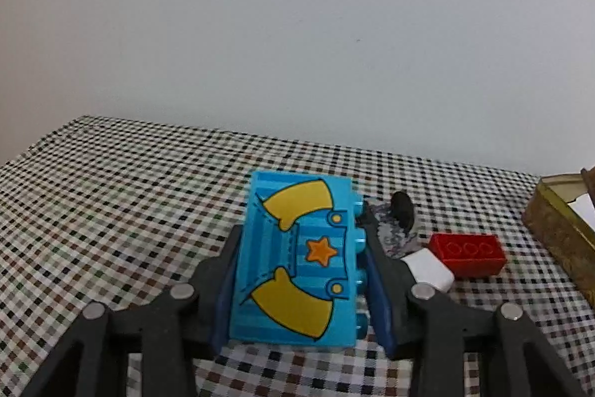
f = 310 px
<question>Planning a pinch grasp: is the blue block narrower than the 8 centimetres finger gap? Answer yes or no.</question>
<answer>yes</answer>
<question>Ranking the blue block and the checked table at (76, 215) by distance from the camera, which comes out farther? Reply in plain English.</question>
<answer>Looks like the checked table.</answer>
